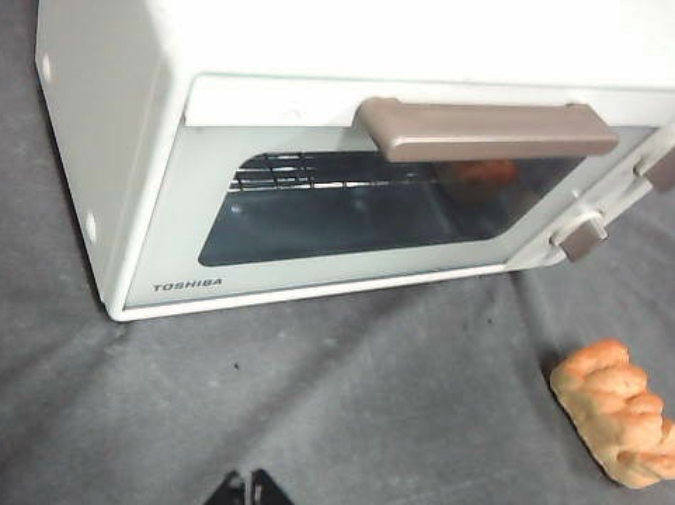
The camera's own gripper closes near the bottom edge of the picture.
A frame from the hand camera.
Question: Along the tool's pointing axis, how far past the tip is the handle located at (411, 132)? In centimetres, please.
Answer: 16.1 centimetres

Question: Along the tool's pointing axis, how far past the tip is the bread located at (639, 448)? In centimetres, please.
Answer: 26.4 centimetres

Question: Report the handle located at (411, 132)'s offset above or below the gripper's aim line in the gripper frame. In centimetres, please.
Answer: up: 5.9 centimetres

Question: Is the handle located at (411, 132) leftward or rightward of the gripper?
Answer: right

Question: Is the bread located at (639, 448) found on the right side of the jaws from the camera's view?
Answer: yes

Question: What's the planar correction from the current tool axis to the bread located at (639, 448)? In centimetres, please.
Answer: right: 25.5 centimetres, then down: 14.5 centimetres

